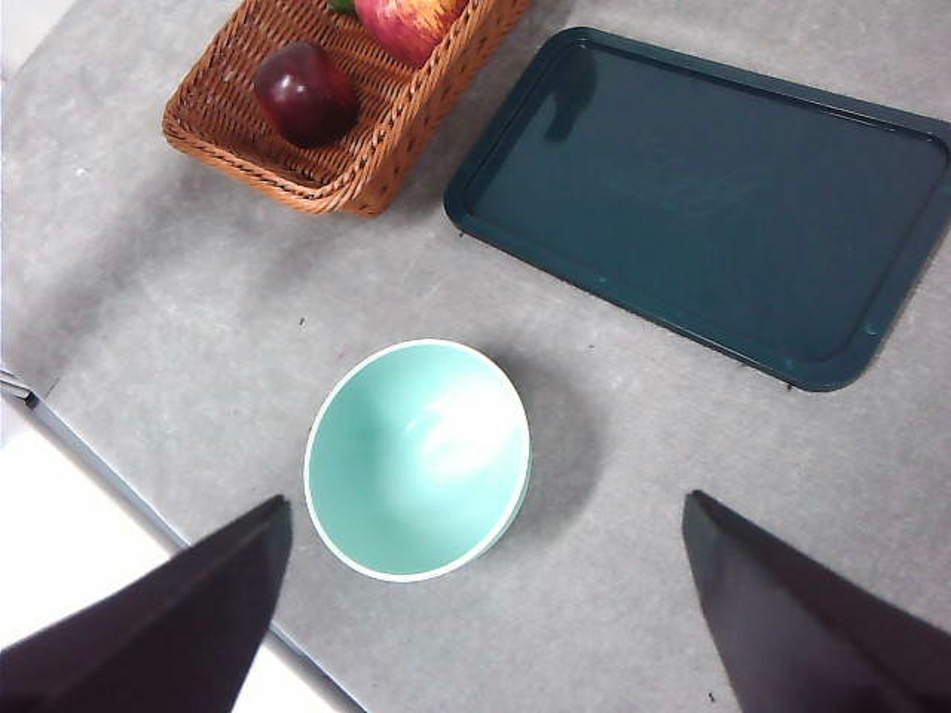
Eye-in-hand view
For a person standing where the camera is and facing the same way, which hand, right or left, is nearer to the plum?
left
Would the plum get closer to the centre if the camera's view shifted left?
yes
